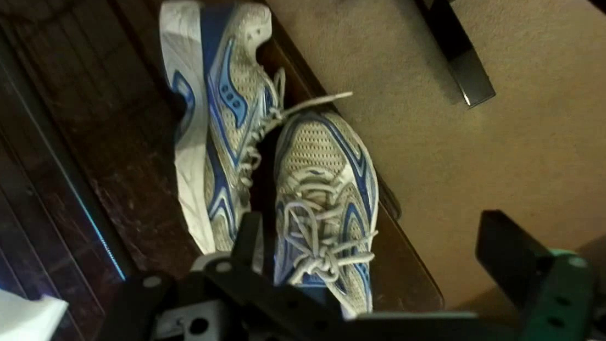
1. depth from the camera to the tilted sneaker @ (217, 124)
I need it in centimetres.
Around 38.9 centimetres.
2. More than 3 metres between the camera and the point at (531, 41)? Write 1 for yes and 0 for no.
0
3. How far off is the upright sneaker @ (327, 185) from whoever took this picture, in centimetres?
Around 39.1 centimetres.
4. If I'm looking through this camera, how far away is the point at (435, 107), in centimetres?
Around 118.5 centimetres.
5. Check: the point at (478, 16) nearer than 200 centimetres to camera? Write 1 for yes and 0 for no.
1
